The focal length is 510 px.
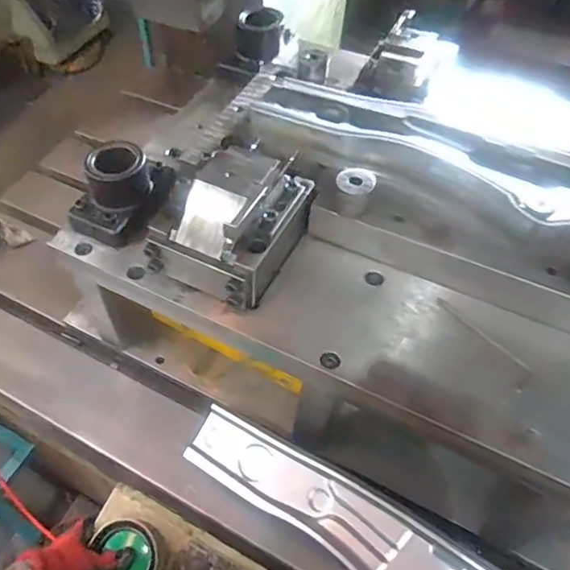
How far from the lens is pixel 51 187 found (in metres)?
1.023

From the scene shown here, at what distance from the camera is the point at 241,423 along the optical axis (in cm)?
60.9

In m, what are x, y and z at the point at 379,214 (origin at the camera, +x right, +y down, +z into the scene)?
(0.100, -0.075, 0.583)

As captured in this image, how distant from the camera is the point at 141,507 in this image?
646mm

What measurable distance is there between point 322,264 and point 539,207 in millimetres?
225

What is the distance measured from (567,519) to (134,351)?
564mm

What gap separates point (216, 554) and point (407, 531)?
243 mm

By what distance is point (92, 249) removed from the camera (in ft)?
1.956

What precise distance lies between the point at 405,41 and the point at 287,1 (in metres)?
0.481

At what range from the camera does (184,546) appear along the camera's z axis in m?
0.618

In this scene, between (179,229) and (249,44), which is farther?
(249,44)

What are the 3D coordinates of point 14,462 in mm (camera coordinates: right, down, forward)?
(-606, 398, 1060)

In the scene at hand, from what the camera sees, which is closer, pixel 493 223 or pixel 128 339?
pixel 493 223

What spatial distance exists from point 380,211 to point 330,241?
0.210 ft

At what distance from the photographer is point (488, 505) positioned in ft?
1.935

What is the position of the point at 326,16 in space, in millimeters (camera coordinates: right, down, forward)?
(93, -653, 1340)

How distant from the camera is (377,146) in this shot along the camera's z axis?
2.052 feet

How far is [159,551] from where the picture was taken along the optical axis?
617mm

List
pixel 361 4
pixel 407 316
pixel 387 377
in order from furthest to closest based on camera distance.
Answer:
pixel 361 4 > pixel 407 316 > pixel 387 377

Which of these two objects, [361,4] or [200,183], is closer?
[200,183]

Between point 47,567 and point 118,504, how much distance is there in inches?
5.65

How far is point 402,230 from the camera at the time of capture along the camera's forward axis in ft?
1.899

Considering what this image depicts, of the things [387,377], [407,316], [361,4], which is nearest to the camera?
[387,377]
